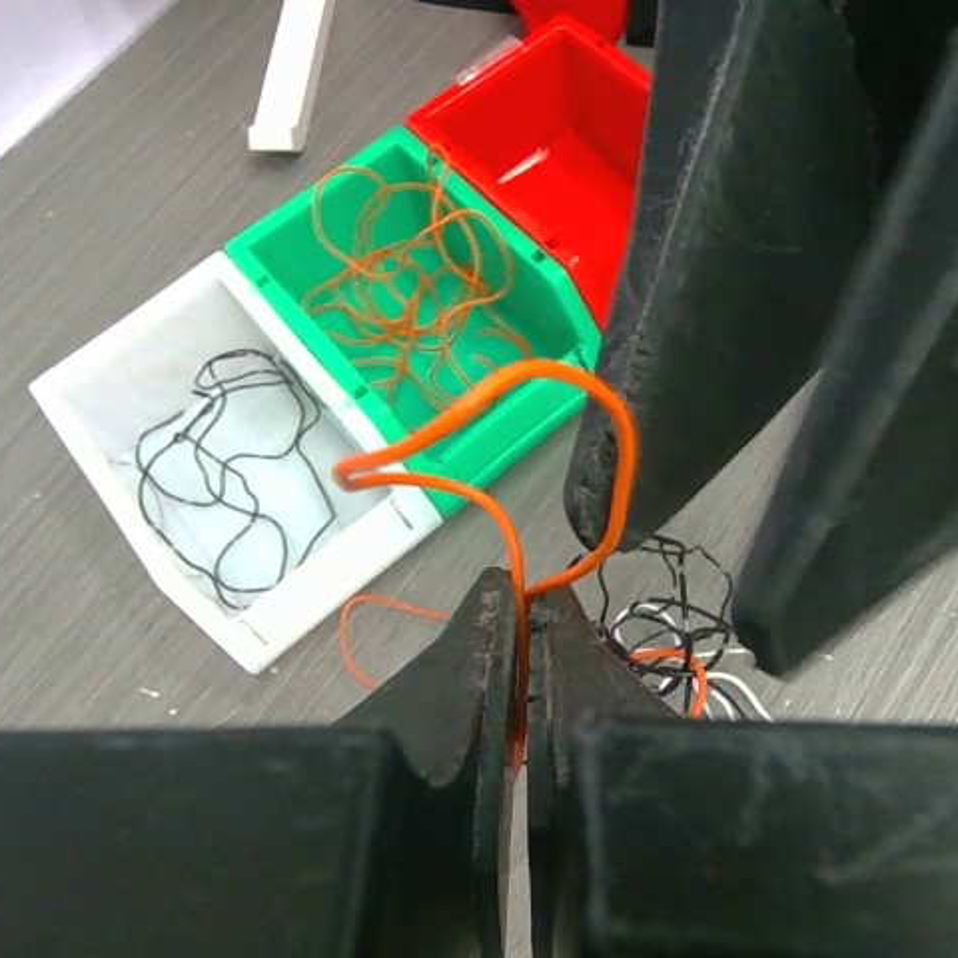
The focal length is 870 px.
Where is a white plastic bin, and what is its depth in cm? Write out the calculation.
Position in the image: (116, 390)
Edges: (120, 323), (343, 602)
Size in pixels = √((343 − 120)² + (602 − 323)²) = 357 px
Actual size ≈ 18.5 cm
Distance = focal length × actual size / size in pixels = 870 × 18.5 / 357 = 45.1 cm
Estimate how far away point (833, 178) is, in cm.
11.5
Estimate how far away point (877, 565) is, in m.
0.09
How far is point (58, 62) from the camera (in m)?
0.62
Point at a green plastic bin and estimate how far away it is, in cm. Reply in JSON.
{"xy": [280, 258], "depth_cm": 46.9}
